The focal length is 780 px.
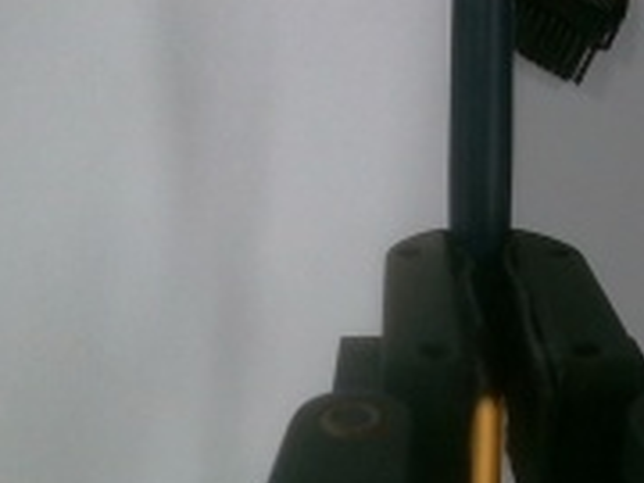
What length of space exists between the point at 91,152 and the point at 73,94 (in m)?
0.012

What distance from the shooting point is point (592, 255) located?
0.171 meters

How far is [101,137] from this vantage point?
0.168 m

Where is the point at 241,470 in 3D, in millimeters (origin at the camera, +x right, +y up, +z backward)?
(-17, -51, -175)

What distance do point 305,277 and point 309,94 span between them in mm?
39

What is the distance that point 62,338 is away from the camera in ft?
0.564

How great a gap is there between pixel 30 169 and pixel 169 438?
0.064 meters

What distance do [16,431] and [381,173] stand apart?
9.6 cm

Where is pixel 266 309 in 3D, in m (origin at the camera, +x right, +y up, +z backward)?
(-0.012, -0.015, -0.172)

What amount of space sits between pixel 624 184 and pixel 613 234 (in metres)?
0.012

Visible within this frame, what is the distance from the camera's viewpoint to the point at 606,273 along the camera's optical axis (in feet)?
0.562

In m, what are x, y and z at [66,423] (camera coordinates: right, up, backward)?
(-0.054, -0.039, -0.173)

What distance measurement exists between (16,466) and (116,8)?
10.0cm

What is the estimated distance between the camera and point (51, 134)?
0.552ft

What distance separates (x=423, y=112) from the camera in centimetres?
16.8

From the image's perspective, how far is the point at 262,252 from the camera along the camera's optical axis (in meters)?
0.171

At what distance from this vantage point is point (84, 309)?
171 mm

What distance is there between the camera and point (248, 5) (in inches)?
6.54
